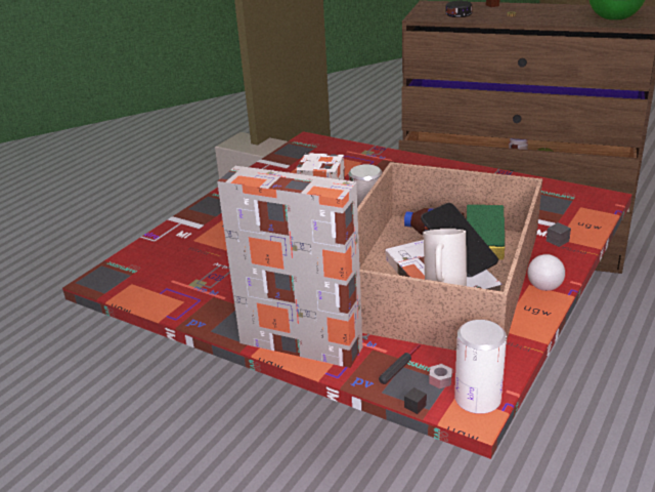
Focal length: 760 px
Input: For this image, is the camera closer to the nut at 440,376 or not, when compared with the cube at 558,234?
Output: Yes
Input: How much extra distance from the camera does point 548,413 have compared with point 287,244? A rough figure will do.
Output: By about 3 feet.
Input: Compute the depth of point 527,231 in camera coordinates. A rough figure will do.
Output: Roughly 4 feet.
